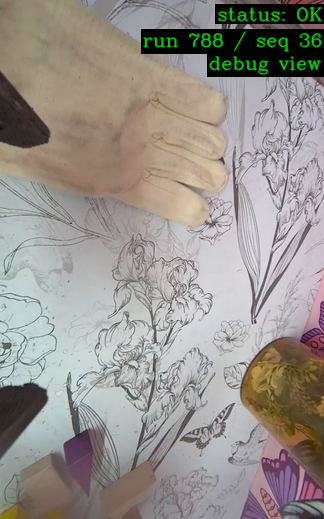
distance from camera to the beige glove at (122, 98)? Approximately 21.8 centimeters
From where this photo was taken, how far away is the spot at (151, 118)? Approximately 23.2 centimeters
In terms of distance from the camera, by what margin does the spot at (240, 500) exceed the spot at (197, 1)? Approximately 23.4 centimeters
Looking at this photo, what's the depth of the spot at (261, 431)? Approximately 45.4 centimeters
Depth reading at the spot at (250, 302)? Approximately 35.7 centimeters
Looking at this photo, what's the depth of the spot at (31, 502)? Approximately 27.3 centimeters
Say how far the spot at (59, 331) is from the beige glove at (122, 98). Approximately 21.8 centimeters
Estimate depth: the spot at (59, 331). Approximately 24.4 centimeters
